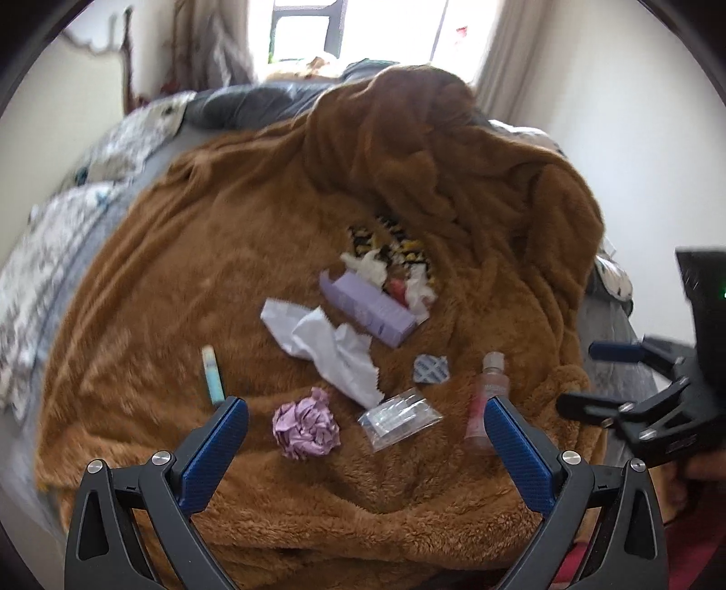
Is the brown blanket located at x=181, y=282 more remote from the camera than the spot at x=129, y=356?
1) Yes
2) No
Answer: 1
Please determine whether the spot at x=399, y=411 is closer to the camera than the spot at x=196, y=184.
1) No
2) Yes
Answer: 2
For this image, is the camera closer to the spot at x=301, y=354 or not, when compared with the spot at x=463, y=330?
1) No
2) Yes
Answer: 2
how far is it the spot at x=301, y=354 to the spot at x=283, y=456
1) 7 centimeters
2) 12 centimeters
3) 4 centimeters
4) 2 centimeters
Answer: 2
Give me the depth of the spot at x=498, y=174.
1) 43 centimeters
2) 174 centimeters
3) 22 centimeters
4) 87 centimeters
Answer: 1
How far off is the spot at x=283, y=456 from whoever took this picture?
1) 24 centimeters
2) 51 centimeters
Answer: 1
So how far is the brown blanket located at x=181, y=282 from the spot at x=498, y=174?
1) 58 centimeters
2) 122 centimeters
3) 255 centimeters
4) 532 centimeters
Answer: 1
